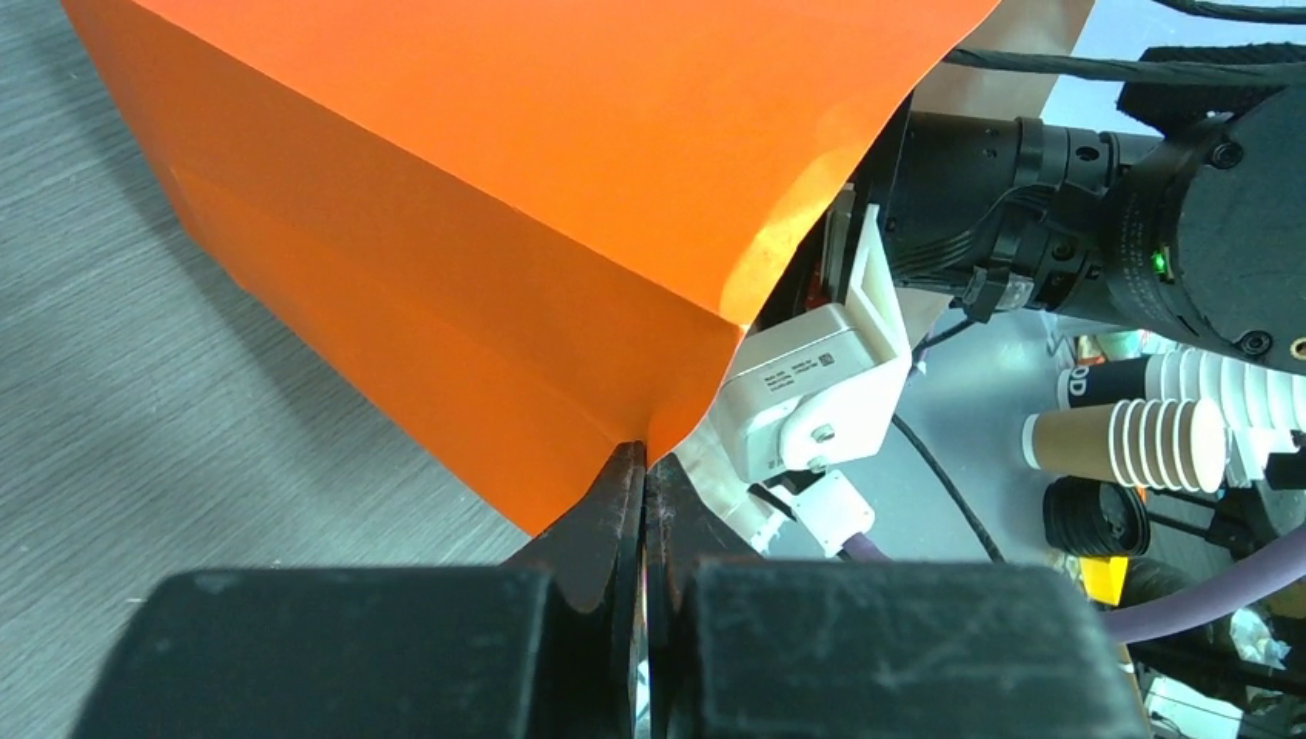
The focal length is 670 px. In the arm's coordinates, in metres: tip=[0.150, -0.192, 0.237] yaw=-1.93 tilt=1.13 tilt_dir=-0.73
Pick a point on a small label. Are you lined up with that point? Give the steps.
Small label: at (803, 365)
Where the gripper would land if it went straight down: (372, 456)
Error right in the image ≈ 0.041 m
Error up in the image ≈ 0.022 m
Image right, in the arm's axes = (cos(yaw), sin(yaw)) = (cos(-1.93), sin(-1.93)) = (-0.352, -0.936)
Image up, in the arm's axes = (-sin(yaw), cos(yaw)) = (0.936, -0.352)
Move = error right × image right + error up × image up = 0.041 × (-0.352, -0.936) + 0.022 × (0.936, -0.352) = (0.006, -0.046) m
Goal = tip + move = (0.150, -0.192) + (0.006, -0.046) = (0.156, -0.238) m
Distance to move = √(0.006² + (-0.046)²) = 0.046 m
Lined up (within 0.02 m)? 0.046 ≥ 0.02, so no
